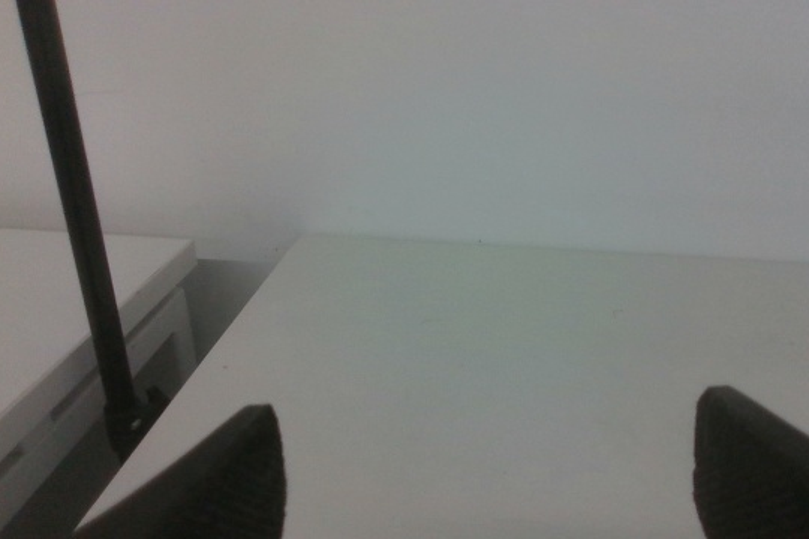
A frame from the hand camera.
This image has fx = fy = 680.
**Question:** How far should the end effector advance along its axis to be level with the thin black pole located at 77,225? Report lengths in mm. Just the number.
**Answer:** 324

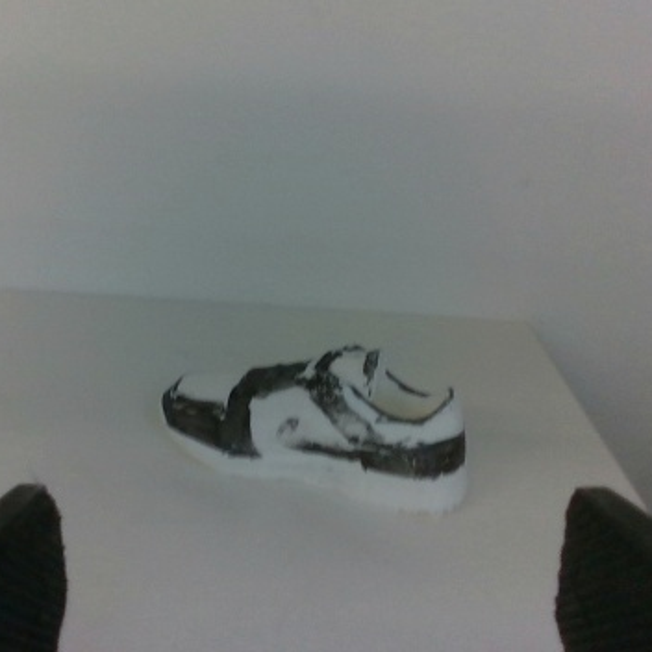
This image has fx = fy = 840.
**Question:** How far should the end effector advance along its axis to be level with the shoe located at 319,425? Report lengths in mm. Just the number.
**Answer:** 278

